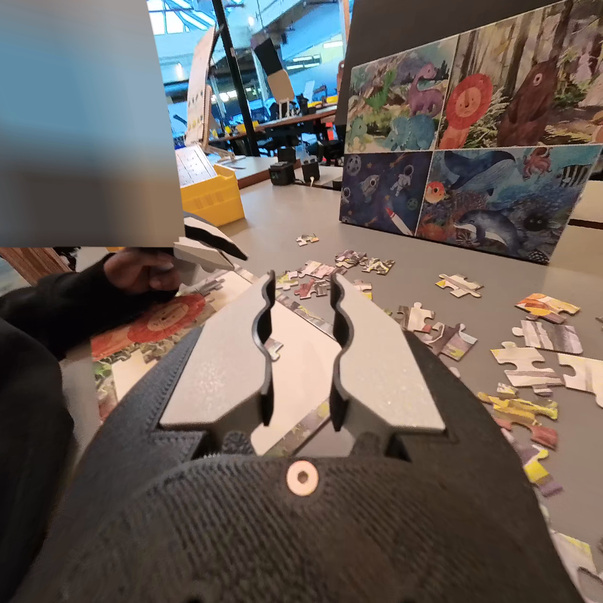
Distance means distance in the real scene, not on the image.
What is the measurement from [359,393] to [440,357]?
17.6cm

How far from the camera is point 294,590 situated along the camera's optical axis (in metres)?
0.04

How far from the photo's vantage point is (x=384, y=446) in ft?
0.21

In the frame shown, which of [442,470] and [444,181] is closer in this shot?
[442,470]

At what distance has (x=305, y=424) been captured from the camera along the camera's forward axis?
7.58 inches

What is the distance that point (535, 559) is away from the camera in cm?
4.4

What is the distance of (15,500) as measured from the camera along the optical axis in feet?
0.56

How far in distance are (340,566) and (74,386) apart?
0.34 meters

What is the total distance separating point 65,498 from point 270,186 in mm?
874

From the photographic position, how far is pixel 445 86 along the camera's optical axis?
0.979 feet

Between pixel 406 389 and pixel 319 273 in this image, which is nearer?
pixel 406 389

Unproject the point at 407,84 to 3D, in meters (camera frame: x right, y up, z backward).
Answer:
(0.137, 0.278, -0.328)

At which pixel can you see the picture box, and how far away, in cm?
(464,156), 30.3 cm

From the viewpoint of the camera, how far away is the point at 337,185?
2.083ft

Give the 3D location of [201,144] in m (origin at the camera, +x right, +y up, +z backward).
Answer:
(-0.443, 0.704, -1.159)

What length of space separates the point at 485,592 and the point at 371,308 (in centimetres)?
7.6

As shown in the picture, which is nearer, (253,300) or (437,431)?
(437,431)

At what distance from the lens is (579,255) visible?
0.905 ft
